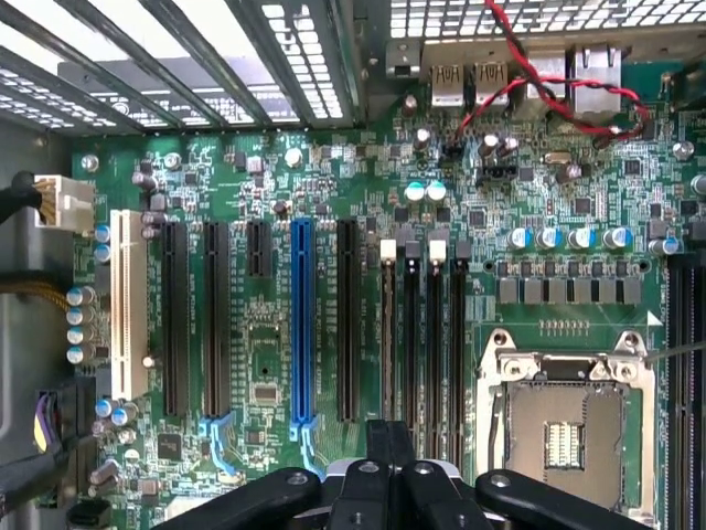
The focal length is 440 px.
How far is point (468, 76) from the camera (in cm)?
18.5
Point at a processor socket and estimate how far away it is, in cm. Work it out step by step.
Position in the image: (563, 431)
Edges: (476, 425), (654, 428)
Apparent span = √((654 - 476)² + (428 - 425)²) = 178 px
Physical span ≈ 7.8 cm
Depth = focal length · physical span / apparent span = 440 · 7.8 / 178 = 19.3 cm
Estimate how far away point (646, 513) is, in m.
0.189
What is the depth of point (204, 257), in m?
0.197
